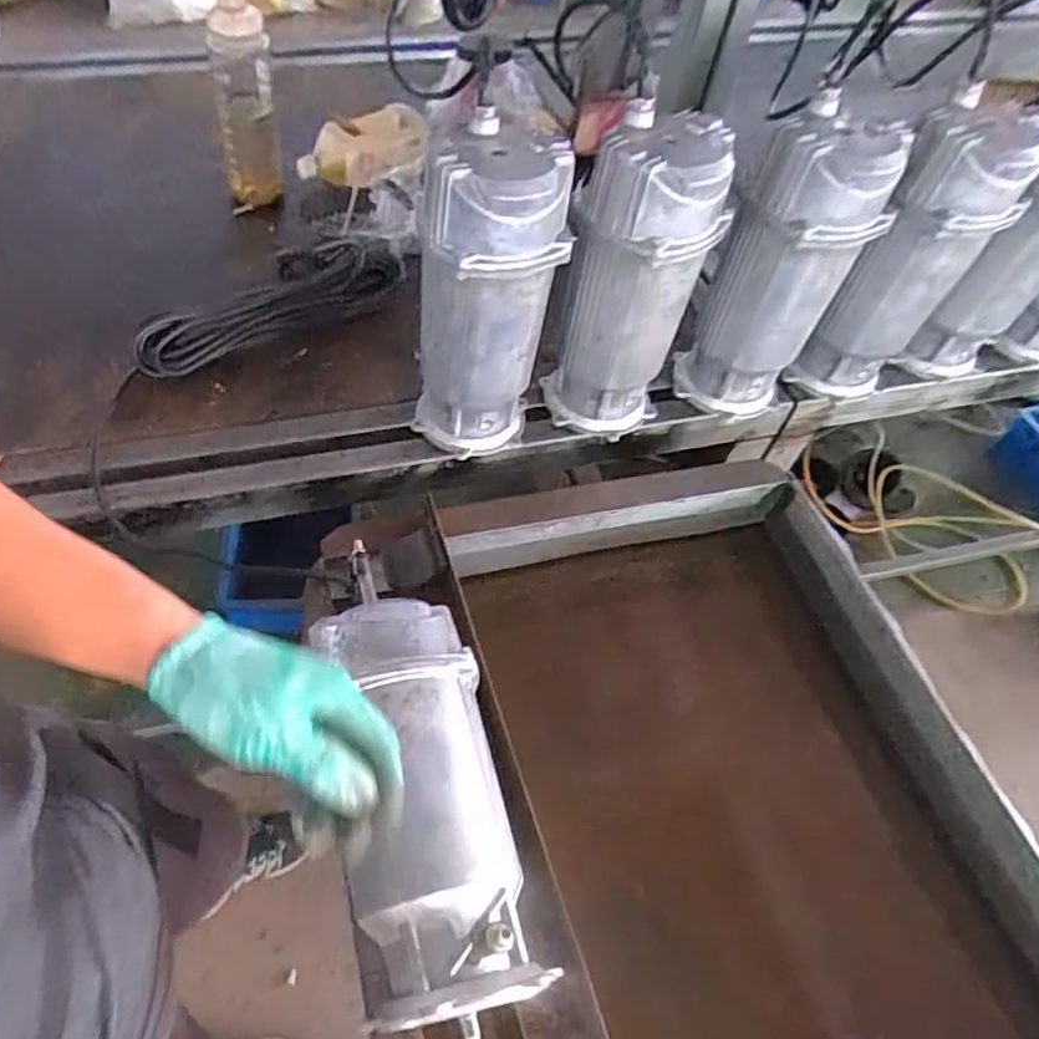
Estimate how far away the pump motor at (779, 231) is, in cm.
76.6
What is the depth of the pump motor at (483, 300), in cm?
71.2
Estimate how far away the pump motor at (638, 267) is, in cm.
73.5
